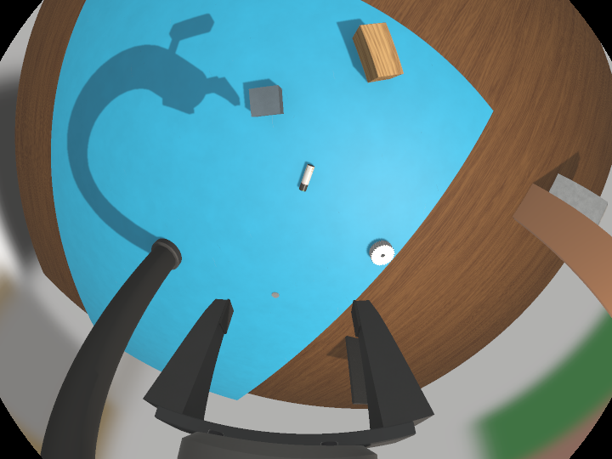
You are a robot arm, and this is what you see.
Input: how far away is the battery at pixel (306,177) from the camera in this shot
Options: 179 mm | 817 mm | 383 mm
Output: 383 mm
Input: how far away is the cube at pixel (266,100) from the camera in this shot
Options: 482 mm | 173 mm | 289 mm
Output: 289 mm
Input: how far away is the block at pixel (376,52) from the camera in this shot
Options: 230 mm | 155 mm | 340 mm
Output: 230 mm
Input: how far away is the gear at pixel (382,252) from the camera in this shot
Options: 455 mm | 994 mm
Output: 455 mm
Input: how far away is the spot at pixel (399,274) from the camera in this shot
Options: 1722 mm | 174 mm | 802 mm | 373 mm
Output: 1722 mm
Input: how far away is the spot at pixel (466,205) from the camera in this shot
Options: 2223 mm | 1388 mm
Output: 1388 mm
